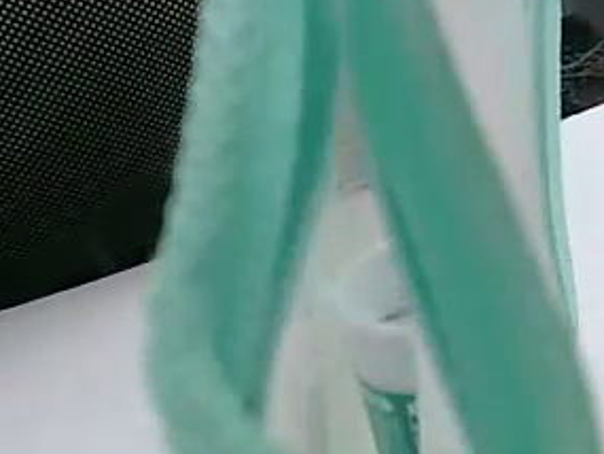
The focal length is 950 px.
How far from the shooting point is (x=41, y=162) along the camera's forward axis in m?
0.558

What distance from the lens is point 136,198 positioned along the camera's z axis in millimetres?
589

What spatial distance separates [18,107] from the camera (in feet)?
1.773

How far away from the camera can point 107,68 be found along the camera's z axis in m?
0.544

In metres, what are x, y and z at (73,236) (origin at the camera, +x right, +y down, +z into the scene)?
(-0.134, 0.007, 0.587)

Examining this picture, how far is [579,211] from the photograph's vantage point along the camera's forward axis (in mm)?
454

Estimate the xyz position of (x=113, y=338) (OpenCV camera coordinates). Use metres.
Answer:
(-0.082, 0.049, 0.428)

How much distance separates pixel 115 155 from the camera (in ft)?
1.873

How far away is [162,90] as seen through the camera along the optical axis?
0.559m

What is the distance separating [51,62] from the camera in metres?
0.534

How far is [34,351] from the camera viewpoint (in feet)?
1.412

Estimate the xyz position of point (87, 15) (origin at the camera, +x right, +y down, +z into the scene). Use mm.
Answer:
(-110, -108, 529)
